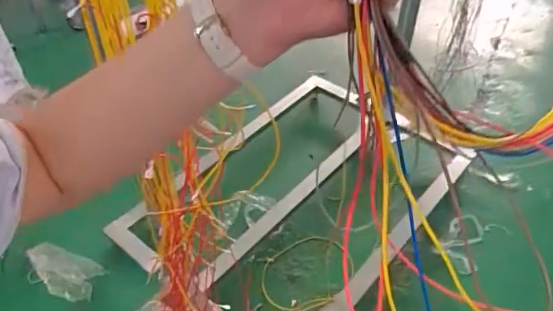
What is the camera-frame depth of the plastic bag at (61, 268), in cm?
121.6
